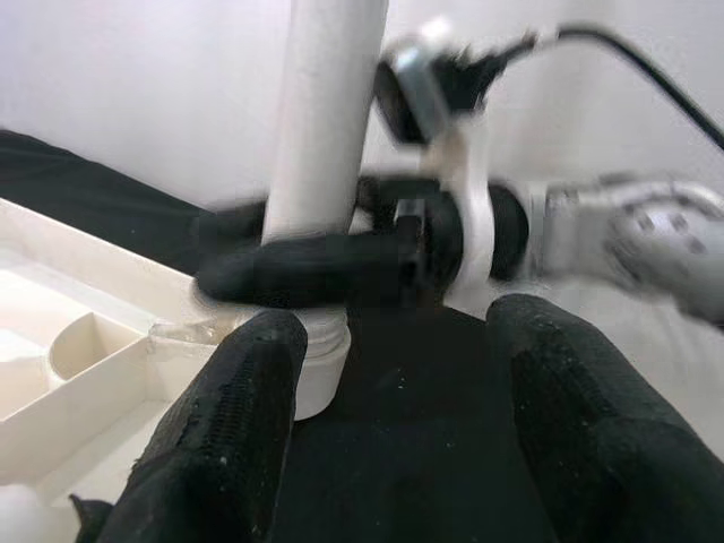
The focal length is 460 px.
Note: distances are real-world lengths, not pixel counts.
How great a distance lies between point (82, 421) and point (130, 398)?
2.3cm

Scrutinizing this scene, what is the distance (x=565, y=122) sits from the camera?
0.33 m

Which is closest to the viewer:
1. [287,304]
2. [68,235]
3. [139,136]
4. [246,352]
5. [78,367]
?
[246,352]

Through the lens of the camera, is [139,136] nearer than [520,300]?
No

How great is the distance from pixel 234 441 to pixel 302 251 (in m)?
0.10

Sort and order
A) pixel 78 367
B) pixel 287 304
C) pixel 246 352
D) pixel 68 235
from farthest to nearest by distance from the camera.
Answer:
pixel 68 235 → pixel 78 367 → pixel 287 304 → pixel 246 352

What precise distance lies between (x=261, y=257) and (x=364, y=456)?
12.5 centimetres

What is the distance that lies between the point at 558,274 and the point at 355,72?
0.14 meters

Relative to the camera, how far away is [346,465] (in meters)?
0.22

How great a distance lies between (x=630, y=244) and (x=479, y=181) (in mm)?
75

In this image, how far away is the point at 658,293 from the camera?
0.677 feet

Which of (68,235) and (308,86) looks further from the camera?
(68,235)

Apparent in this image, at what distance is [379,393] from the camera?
0.27 metres

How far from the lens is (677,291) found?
20.0 centimetres

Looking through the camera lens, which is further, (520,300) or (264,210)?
(264,210)

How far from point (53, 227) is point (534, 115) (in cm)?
33.1

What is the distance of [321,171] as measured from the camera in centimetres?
19.1

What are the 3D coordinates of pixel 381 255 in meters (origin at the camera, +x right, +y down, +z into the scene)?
(0.005, -0.007, 0.160)

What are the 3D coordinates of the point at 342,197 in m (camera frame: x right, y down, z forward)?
(-0.010, -0.033, 0.198)

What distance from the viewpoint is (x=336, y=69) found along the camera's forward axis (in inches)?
6.97

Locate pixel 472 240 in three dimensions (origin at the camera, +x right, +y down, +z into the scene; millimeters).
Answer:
(44, -14, 190)

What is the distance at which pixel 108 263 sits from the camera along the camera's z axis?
273 millimetres

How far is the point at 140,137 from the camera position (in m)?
0.47
